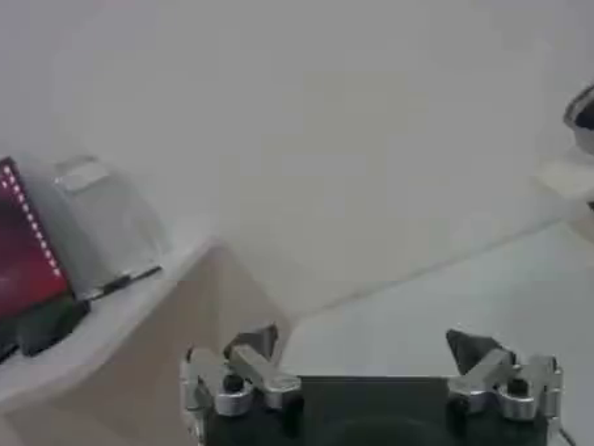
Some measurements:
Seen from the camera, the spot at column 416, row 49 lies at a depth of 591 mm.
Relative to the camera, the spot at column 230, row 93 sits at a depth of 667 mm.
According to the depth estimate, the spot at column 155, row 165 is 732 mm from the camera.
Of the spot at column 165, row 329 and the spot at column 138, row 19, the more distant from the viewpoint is the spot at column 165, row 329.
